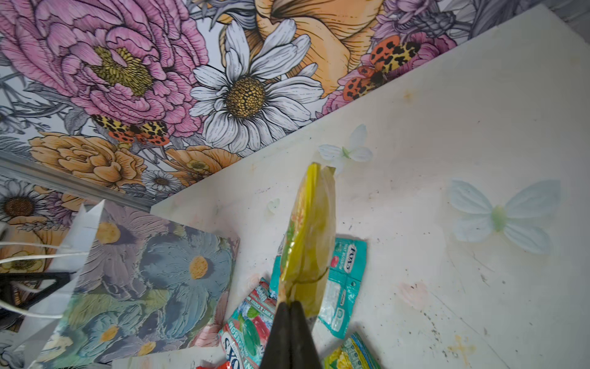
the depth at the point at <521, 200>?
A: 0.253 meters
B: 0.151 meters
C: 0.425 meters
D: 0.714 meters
A: 0.253 meters
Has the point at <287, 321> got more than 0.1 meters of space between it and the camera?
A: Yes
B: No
B: No
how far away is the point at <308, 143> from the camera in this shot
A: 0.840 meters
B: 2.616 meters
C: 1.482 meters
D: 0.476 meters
D: 0.476 meters
